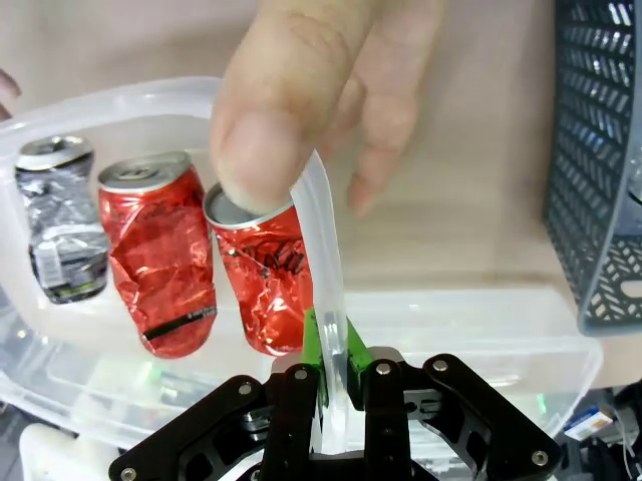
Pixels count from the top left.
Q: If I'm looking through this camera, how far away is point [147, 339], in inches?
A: Roughly 7.0 in.
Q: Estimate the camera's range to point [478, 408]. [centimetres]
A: Estimated at 8.7 cm.
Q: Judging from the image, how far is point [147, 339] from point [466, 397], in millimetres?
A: It comes to 160 mm.
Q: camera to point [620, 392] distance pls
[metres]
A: Looks like 1.735 m.
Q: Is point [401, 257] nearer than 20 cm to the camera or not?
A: No.
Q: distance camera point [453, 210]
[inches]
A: The depth is 12.1 in.
